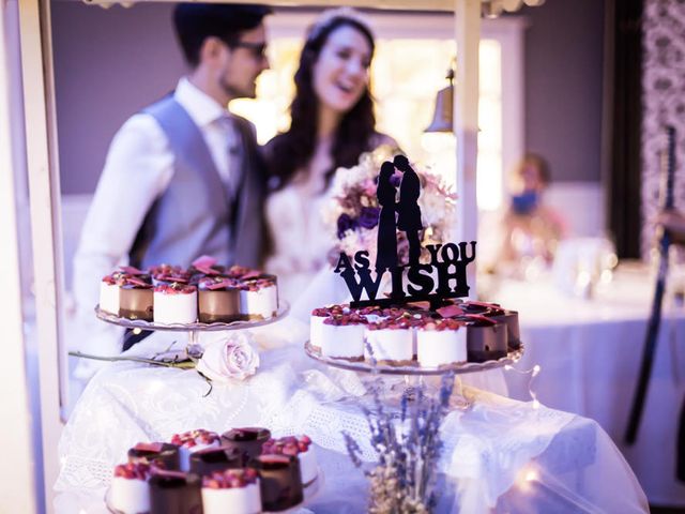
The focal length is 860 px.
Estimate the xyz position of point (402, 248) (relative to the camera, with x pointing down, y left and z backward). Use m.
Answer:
(-0.03, -0.19, -2.72)

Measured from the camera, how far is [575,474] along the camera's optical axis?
2.25m

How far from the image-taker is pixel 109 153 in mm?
4184

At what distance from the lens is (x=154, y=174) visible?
4.27 metres

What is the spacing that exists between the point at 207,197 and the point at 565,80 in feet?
11.9

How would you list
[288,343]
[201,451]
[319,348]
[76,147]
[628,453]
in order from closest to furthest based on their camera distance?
[201,451] → [319,348] → [288,343] → [628,453] → [76,147]

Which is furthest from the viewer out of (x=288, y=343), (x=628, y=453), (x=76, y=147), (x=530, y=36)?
(x=530, y=36)

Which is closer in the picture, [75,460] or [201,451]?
[201,451]

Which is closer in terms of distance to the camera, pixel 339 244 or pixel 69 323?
pixel 339 244

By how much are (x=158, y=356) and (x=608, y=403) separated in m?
2.48

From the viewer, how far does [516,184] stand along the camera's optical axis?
5.95 m

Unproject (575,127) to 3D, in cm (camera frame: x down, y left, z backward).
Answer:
(-105, -190, -699)

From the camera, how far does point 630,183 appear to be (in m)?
6.93

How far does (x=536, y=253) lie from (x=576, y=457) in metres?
3.15

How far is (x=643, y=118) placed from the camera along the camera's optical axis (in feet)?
22.1

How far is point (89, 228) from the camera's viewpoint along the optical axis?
13.1 feet

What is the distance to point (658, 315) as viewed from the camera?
3.94 meters

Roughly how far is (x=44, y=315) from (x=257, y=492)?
1353 mm

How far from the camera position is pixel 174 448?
199cm

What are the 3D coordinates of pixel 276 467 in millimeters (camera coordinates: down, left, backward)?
(453, 142, -1845)

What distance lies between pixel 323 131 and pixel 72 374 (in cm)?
220

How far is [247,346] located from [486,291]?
2.05 metres

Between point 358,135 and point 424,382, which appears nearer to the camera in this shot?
point 424,382
